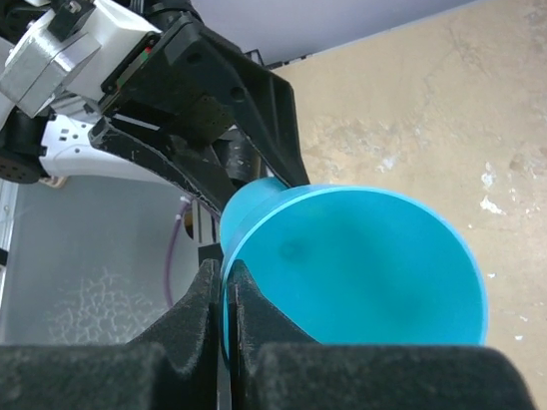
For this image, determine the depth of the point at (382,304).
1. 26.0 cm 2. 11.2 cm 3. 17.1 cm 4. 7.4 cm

3. 17.1 cm

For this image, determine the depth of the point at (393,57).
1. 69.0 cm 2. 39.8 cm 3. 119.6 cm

1. 69.0 cm

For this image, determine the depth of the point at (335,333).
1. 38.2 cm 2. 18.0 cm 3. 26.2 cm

2. 18.0 cm

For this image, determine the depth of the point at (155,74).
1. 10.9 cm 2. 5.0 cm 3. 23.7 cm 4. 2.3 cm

3. 23.7 cm

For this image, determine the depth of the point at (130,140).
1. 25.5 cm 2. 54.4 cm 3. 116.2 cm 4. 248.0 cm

1. 25.5 cm

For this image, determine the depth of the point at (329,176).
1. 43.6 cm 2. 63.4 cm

2. 63.4 cm

